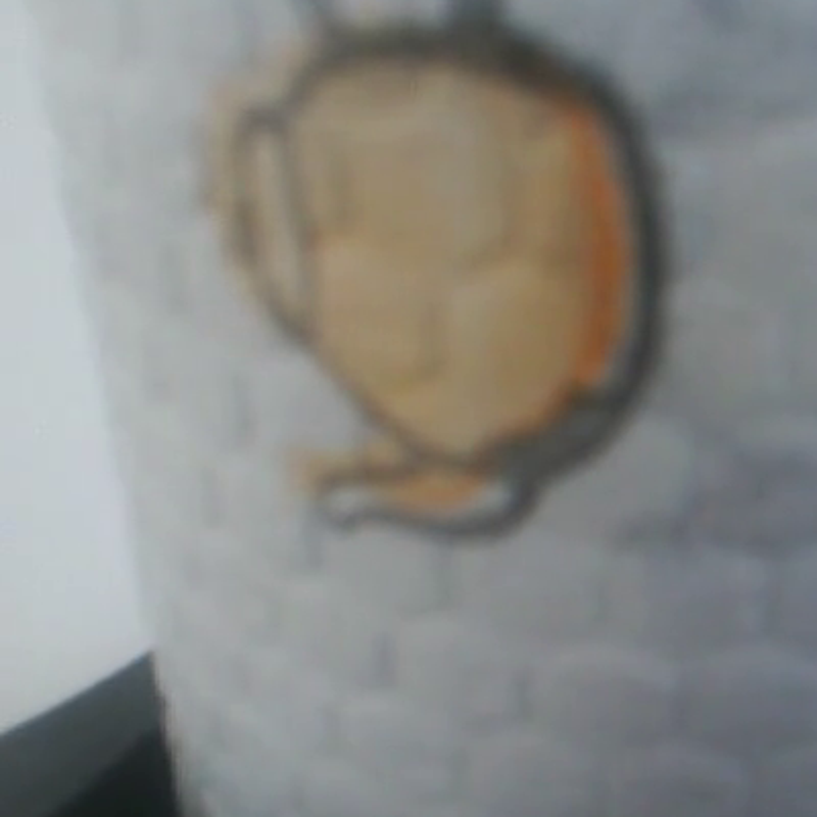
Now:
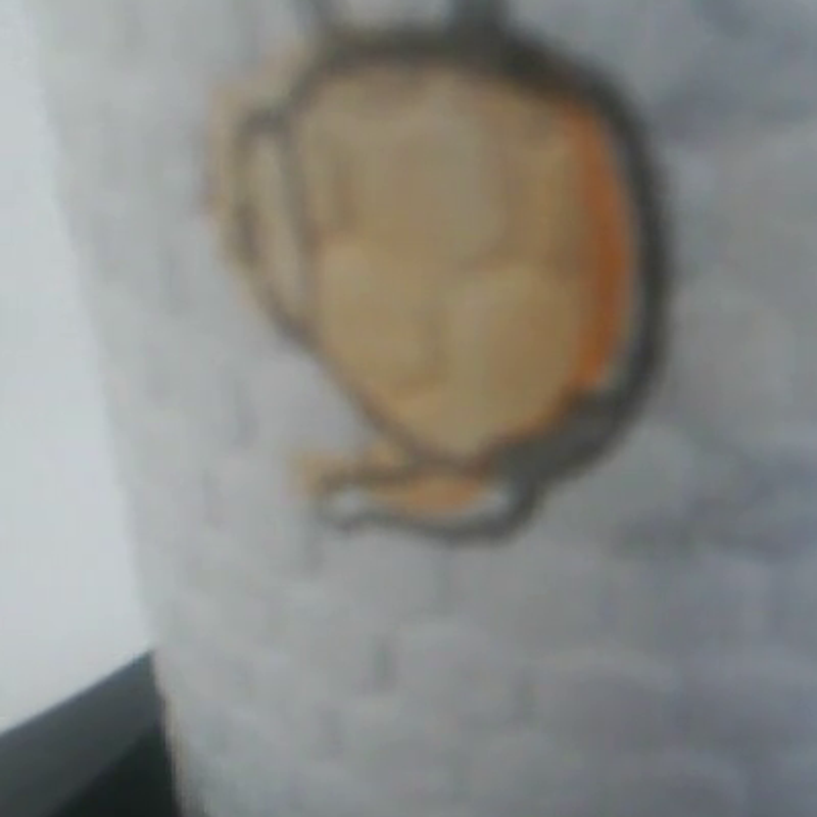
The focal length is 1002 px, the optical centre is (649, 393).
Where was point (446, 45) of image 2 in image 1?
moved
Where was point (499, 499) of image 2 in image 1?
moved
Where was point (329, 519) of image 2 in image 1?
moved
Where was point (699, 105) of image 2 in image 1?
moved
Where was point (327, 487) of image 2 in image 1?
moved
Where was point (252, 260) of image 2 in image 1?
moved
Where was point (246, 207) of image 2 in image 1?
moved
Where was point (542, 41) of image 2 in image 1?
moved
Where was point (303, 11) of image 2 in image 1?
moved
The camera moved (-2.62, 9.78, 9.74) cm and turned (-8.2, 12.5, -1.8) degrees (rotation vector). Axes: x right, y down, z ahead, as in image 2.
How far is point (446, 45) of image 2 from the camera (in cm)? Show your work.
Match in image 1: it moved, so can't triangulate
Estimated depth ~ 4.5 cm
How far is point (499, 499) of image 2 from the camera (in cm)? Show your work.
Match in image 1: it moved, so can't triangulate
Estimated depth ~ 5.3 cm
